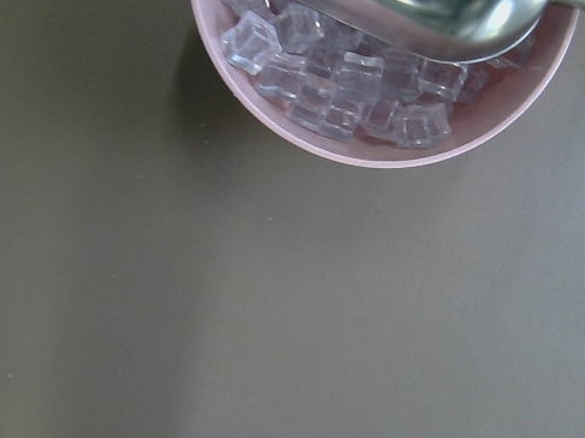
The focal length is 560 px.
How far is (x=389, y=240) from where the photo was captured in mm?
382

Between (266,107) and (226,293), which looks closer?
(266,107)

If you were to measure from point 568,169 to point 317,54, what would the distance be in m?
0.199

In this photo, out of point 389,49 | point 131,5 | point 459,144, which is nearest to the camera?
point 459,144

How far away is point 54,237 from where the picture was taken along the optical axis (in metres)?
0.375

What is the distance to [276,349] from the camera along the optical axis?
384 millimetres

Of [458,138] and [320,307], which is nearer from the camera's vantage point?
[458,138]

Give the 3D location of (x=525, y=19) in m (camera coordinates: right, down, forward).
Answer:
(0.118, -0.101, 0.276)

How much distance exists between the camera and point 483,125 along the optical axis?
0.295 m

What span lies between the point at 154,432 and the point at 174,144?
0.649ft

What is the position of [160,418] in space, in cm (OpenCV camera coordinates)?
(-9.1, 13.7, 38.5)

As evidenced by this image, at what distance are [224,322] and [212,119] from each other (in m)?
0.138

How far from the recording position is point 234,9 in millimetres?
312

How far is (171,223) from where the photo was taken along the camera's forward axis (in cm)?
37.6

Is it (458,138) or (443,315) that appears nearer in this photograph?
(458,138)

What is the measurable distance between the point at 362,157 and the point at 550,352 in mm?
219

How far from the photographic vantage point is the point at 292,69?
31.8cm

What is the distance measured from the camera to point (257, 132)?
1.228 feet

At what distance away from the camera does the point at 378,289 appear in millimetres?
383

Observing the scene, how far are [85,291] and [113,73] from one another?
14.6cm

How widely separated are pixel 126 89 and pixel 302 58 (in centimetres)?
12.6

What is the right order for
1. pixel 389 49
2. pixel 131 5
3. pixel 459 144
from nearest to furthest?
pixel 459 144, pixel 389 49, pixel 131 5

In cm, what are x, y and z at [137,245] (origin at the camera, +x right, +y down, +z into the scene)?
(-10.4, 1.8, 37.7)
